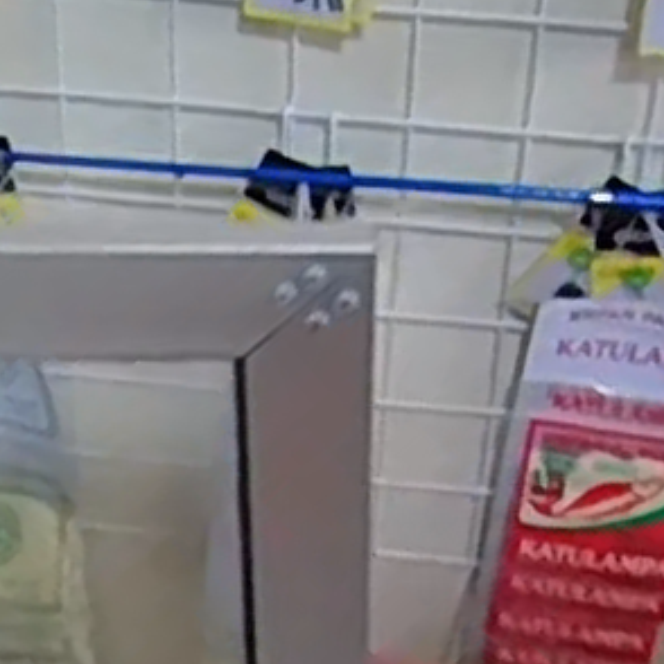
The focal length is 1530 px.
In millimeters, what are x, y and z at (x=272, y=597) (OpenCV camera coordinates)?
(-15, 66, 384)

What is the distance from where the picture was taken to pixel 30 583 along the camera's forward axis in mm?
901

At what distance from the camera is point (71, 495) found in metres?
0.880

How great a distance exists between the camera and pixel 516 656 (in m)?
0.908

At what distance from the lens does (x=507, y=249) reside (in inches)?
30.60

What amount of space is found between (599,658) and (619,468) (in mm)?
141

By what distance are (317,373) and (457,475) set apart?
53.4cm

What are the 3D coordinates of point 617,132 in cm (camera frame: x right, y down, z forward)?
(13.8, -9.7, 74.0)

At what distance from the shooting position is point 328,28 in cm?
69.8

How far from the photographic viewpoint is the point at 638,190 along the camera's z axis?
29.09 inches

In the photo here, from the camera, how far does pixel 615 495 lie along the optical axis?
829 millimetres

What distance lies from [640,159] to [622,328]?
0.089 meters

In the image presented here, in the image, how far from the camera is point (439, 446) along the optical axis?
0.860m

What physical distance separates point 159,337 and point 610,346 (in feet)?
1.580

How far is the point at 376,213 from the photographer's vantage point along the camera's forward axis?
2.547 ft

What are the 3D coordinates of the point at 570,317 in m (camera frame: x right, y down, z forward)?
(0.121, -0.008, 0.782)
